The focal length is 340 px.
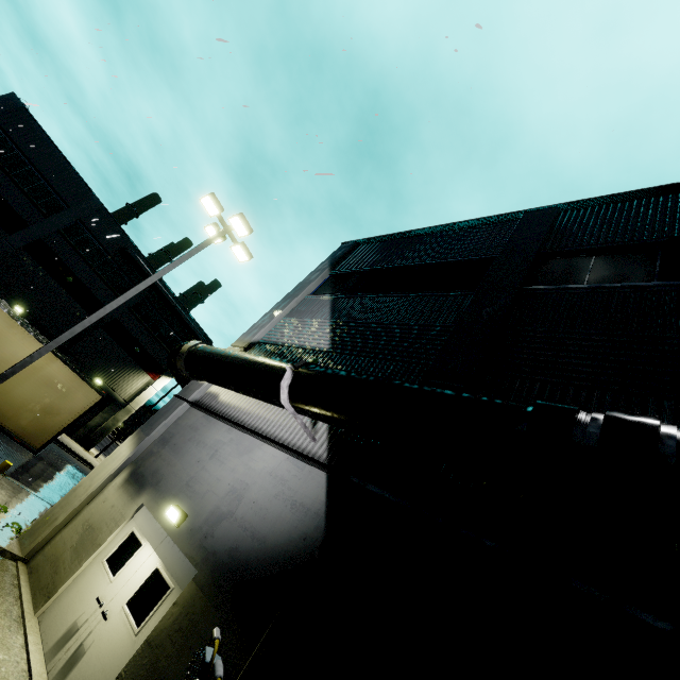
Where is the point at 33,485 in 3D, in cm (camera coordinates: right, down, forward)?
(-1240, 587, 1375)

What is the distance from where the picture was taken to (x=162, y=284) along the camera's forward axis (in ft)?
111

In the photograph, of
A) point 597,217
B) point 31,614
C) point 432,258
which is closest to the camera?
point 31,614

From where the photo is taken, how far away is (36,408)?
38.7ft

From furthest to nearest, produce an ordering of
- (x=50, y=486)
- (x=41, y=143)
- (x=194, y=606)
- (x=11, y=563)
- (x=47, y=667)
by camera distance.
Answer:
(x=41, y=143) > (x=50, y=486) > (x=11, y=563) > (x=47, y=667) > (x=194, y=606)

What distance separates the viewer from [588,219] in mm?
9344

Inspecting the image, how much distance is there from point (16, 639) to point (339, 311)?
9981mm

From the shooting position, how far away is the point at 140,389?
33312 millimetres

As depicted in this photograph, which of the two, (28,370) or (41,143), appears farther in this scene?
(41,143)

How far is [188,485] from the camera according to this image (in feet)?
25.6

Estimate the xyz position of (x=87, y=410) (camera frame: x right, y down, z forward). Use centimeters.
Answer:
(-954, 267, 1285)

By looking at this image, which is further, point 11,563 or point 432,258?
point 432,258

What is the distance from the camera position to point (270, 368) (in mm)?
7121

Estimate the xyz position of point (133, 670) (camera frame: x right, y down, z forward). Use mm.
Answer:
(-3082, 4936, 5070)

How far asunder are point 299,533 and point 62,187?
116ft

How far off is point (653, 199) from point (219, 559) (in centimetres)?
1296

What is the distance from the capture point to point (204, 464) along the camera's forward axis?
8.12 meters

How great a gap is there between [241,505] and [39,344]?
33.8 feet

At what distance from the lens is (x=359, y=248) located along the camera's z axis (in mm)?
15477

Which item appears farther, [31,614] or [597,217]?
[597,217]

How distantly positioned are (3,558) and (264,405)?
6629 mm

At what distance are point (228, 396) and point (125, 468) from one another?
332 cm

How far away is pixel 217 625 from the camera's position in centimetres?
507
